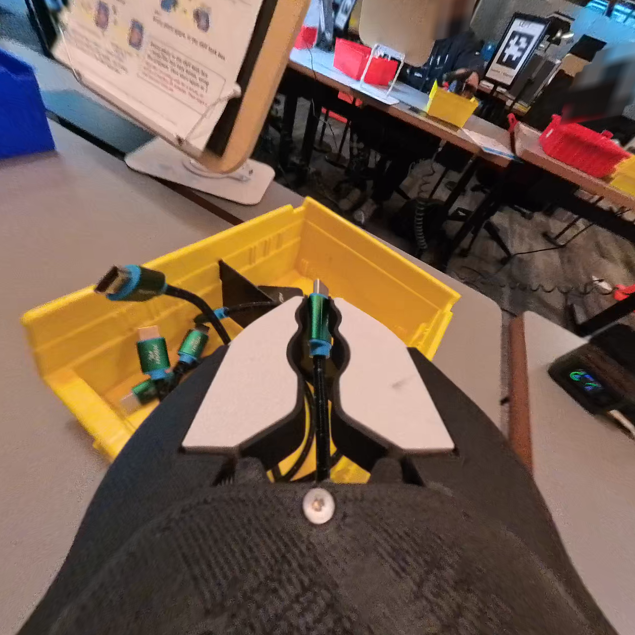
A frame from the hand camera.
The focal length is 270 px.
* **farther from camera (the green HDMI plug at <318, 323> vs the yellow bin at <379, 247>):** yellow bin
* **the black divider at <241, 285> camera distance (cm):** 25.6
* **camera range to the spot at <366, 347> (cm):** 9.5
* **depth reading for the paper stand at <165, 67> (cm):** 32.9
